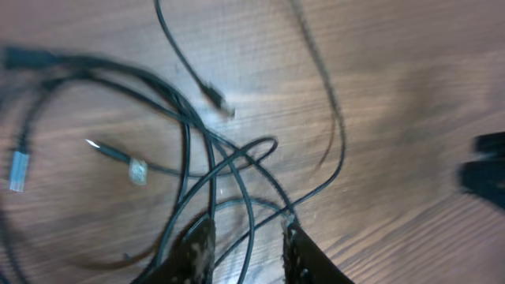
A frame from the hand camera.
How far is it, along the gripper's heading, from the fingertips to the small plug at (21, 157)?
1) 1.2 centimetres
2) 8.5 centimetres
3) 2.3 centimetres
4) 4.4 centimetres
2

Exercise: find the lateral displacement from the fingertips to the small plug at (21, 157).
1) 16.3 centimetres right
2) 16.3 centimetres left
2

